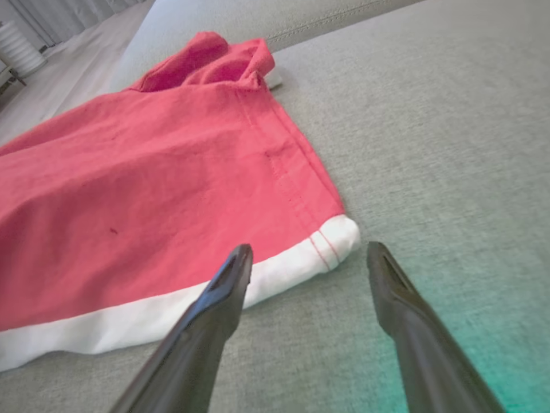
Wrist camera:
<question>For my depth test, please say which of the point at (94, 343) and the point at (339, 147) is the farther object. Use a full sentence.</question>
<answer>In this photo, of the point at (94, 343) and the point at (339, 147), the more distant one is the point at (339, 147).</answer>
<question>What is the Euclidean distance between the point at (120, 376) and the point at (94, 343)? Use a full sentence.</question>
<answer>The vector from the point at (120, 376) to the point at (94, 343) has a length of 2.0 cm.</answer>
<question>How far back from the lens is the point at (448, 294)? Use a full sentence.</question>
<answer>Relative to the camera, the point at (448, 294) sits at a depth of 9.0 cm.</answer>
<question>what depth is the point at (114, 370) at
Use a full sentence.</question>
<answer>The point at (114, 370) has a depth from the camera of 11.4 cm.</answer>
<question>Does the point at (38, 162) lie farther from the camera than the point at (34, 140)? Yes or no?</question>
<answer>no</answer>
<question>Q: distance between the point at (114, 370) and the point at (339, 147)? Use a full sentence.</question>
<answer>Taking depth into account, the point at (114, 370) and the point at (339, 147) are 14.3 cm apart.</answer>
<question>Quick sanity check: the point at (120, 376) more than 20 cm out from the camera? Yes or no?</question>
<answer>no</answer>
